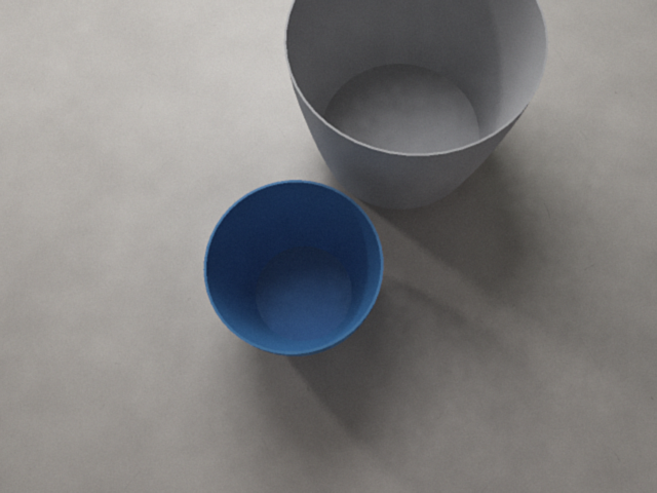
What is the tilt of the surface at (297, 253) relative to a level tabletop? About 1°
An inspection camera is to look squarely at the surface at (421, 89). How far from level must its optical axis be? About 90°
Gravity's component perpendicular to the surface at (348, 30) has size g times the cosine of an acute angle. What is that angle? About 82°
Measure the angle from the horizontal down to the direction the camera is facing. About 73°
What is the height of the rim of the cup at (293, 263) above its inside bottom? About 69 millimetres
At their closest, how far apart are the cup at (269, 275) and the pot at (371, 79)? About 15 millimetres
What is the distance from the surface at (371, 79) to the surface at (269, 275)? About 152 millimetres
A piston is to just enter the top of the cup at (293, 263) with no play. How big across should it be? About 89 millimetres
